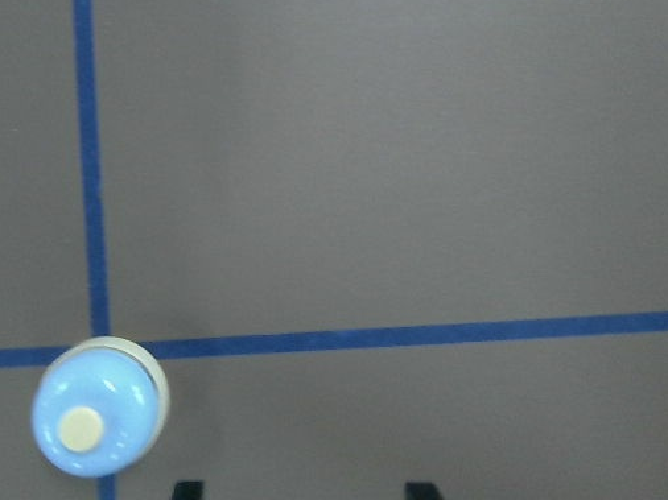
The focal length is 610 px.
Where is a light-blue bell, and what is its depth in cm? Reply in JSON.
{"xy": [100, 406], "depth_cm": 27.8}
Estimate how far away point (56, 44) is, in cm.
32.0
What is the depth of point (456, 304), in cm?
30.7
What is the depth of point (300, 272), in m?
0.31
